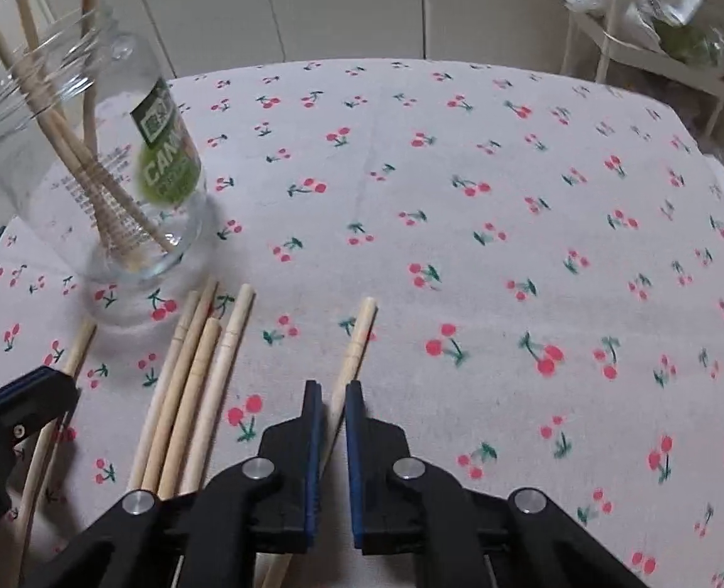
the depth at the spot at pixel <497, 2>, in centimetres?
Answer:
67.1 cm
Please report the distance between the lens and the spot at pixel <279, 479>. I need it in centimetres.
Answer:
7.2 cm
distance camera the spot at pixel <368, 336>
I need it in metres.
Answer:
0.145 m
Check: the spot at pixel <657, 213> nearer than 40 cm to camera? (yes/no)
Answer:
yes
